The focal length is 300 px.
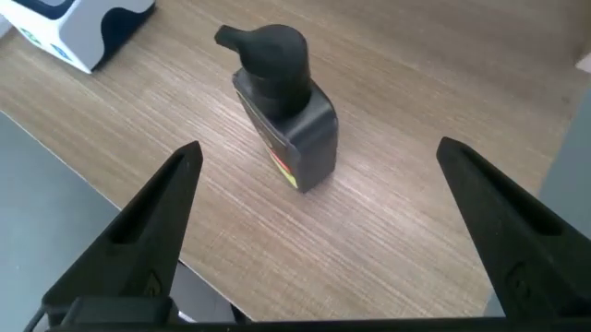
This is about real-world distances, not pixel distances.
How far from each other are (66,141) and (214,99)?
0.149 meters

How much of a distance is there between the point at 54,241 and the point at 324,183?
1.149 metres

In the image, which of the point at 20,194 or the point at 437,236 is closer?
the point at 437,236

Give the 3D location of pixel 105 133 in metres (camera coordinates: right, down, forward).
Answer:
(-0.183, -0.031, 0.290)

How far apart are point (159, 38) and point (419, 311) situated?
1.182 ft

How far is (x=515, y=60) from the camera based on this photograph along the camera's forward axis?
29.0 centimetres

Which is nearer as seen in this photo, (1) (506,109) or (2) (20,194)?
(1) (506,109)

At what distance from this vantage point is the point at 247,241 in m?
0.245

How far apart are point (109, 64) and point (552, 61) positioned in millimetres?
445

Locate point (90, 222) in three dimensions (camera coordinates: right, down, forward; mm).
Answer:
(-695, 195, 1019)

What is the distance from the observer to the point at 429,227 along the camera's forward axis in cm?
23.9

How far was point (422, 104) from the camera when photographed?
0.278 metres

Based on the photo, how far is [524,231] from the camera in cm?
7.3

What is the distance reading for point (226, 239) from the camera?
246mm

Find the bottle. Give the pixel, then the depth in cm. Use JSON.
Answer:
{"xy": [286, 101], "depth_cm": 14.9}

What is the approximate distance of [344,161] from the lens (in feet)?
0.862

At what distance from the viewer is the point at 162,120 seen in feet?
0.953
